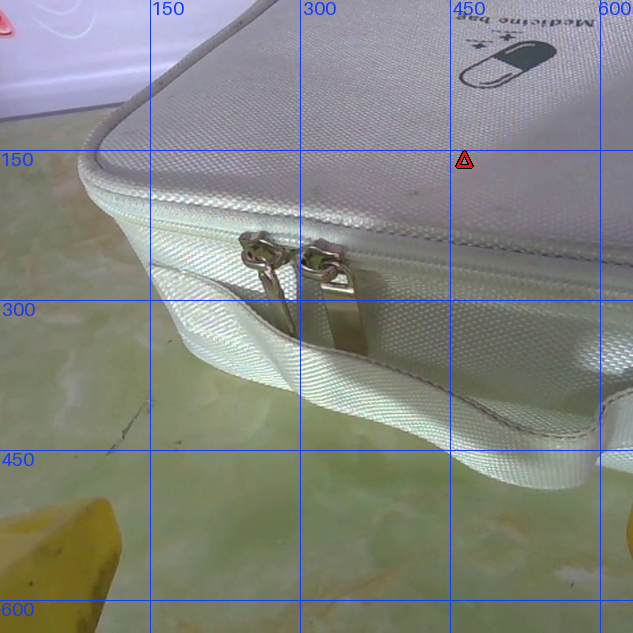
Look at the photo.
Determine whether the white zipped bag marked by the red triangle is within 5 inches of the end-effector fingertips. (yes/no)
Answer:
Yes
